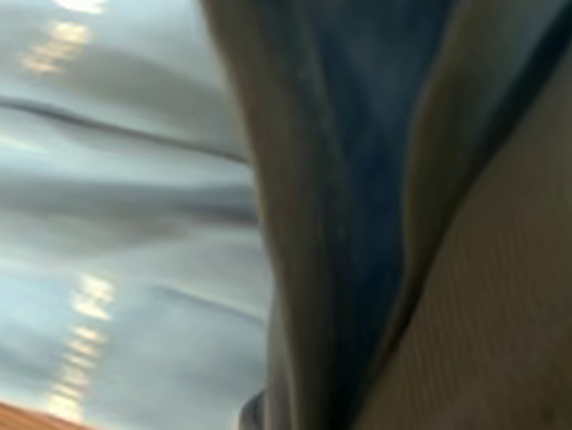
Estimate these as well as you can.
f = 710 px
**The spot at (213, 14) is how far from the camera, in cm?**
around 17.0 centimeters

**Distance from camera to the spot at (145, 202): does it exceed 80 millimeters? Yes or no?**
yes

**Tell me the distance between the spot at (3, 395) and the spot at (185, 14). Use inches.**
around 4.9 inches

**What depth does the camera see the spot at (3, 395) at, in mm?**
around 214 millimeters

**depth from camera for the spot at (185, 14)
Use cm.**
around 17.6 centimeters

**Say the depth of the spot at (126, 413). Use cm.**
around 20.9 centimeters

